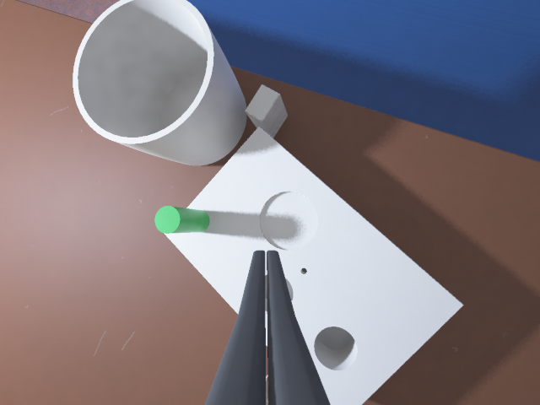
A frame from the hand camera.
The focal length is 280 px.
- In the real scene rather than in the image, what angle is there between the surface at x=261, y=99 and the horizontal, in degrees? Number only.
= 0
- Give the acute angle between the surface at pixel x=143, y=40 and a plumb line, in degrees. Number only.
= 2
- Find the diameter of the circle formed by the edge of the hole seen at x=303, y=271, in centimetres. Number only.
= 0.5
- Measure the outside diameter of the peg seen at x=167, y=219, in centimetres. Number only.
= 2.0
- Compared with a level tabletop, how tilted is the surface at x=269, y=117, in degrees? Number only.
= 89
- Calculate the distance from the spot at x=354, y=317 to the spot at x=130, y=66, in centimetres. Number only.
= 31.2
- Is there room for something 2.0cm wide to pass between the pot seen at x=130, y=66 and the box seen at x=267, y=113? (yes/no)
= no
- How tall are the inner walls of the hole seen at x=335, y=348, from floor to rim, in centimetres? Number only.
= 4.0
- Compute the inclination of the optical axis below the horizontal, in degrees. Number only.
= 77
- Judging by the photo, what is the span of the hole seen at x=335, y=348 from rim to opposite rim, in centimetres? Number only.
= 3.4
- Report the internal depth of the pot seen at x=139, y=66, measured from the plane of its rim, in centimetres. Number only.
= 10.5
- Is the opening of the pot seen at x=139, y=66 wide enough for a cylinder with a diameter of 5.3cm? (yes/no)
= yes
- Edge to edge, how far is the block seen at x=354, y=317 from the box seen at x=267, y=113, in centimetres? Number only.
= 0.5
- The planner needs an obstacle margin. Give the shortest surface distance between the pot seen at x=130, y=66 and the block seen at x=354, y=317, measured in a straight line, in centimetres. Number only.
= 2.5
